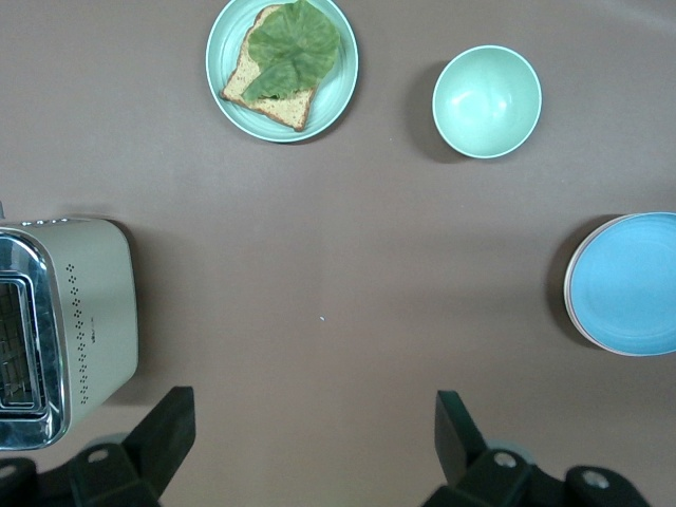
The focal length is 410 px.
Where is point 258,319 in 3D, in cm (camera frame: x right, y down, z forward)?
(-12.3, 9.1, 60.8)

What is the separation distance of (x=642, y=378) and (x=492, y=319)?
0.25 m

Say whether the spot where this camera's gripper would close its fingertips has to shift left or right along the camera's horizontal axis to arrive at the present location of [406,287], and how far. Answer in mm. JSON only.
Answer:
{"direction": "right", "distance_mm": 105}

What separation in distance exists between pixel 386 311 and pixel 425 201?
0.552 feet

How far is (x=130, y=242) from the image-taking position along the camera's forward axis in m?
0.59

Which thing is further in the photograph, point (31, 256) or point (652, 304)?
point (652, 304)

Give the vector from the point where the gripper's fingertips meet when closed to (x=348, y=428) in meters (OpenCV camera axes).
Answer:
(0.021, 0.201, 0.468)

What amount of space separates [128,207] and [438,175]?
445 mm

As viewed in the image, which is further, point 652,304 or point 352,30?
point 652,304

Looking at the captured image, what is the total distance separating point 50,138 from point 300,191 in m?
0.36

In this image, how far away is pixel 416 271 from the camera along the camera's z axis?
59.3 centimetres

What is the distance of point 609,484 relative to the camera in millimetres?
95

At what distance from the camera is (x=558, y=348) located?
607 mm

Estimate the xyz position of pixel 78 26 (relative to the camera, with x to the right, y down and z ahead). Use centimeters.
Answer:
(-35.5, -31.2, 54.8)

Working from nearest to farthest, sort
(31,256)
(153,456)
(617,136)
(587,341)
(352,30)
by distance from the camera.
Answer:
(153,456), (31,256), (352,30), (617,136), (587,341)

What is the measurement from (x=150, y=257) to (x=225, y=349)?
0.17 meters

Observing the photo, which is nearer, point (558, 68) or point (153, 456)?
point (153, 456)

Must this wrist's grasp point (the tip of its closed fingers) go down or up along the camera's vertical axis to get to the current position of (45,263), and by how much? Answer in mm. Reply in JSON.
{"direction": "up", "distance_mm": 57}

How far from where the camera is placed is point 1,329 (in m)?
0.45

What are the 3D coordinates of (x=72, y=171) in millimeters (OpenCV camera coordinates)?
(-384, -123, 579)

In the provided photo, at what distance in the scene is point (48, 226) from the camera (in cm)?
46.3

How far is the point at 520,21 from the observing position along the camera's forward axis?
53.9 cm

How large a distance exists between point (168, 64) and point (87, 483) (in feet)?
1.92

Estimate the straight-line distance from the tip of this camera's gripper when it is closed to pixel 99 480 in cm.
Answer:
8.2

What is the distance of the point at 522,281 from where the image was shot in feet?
1.94

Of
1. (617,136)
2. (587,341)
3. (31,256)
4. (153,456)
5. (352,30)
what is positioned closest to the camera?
(153,456)

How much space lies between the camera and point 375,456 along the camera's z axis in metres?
0.64
